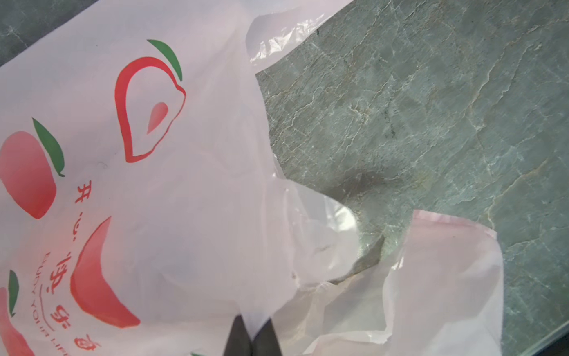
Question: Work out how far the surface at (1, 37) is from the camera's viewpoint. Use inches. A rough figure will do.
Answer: Roughly 8 in from the viewpoint.

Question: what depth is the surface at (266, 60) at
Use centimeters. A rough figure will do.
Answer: I'd say 26 cm.

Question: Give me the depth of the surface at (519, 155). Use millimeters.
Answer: That's 310 mm.

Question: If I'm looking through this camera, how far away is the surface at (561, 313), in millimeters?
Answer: It's about 319 mm away.

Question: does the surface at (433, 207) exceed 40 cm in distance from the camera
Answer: Nope.

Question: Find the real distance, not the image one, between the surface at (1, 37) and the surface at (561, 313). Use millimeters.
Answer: Roughly 588 mm in a straight line.

